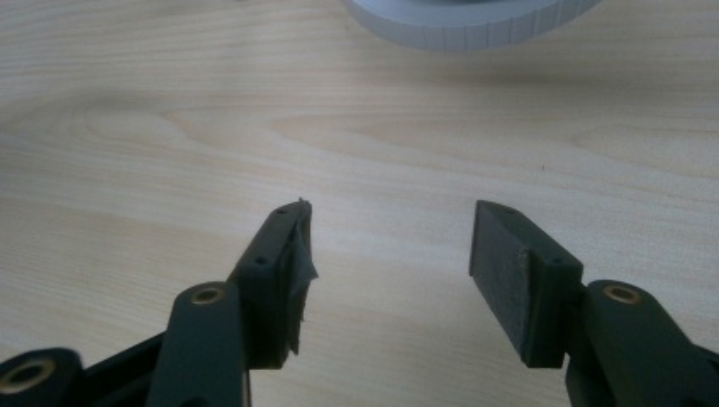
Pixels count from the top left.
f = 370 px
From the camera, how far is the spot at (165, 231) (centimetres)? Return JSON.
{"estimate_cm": 19.9}
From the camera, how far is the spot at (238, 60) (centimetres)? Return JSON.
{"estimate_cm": 22.9}
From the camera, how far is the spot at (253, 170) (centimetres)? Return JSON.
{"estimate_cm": 19.5}
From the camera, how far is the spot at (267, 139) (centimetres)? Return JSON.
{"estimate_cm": 19.9}
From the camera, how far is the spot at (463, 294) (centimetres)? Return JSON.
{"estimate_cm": 14.2}
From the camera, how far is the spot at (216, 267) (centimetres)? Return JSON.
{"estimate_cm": 18.1}
